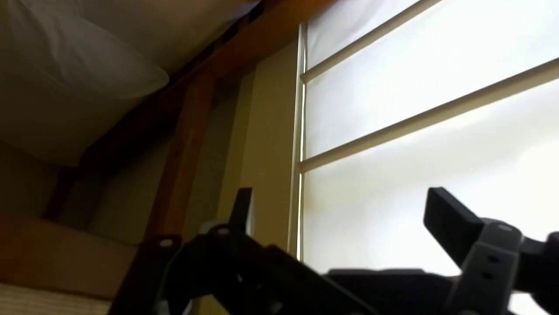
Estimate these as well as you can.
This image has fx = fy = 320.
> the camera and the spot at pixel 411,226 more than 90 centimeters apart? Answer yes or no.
No
